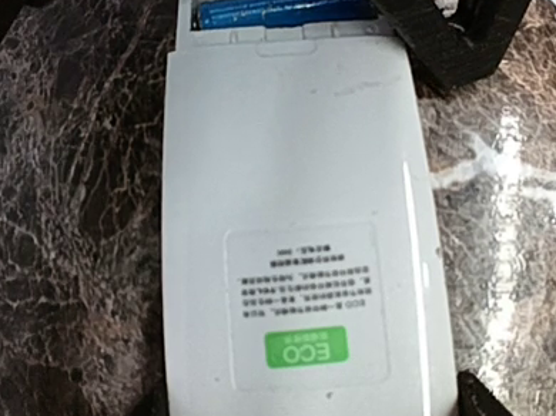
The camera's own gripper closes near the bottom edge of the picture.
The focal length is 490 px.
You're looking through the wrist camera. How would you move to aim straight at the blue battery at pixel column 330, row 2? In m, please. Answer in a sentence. Translate 0.003 m right and 0.072 m up.
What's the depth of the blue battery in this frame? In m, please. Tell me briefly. Close to 0.112 m.
